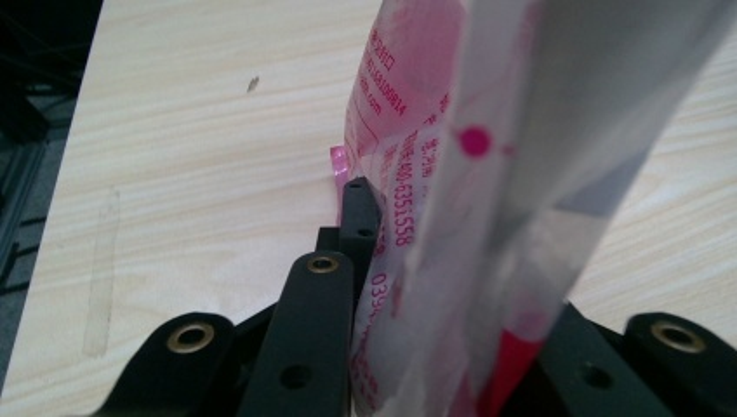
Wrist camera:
From the lens, the spot at [171, 172] is about 20.2 cm away.
Along the camera's viewing axis, the spot at [171, 205] is 19.0 cm out.
Comparing the spot at [647, 282] with the spot at [256, 167], the object at greater depth is the spot at [256, 167].
The spot at [275, 212] has a depth from the camera of 18.5 cm.
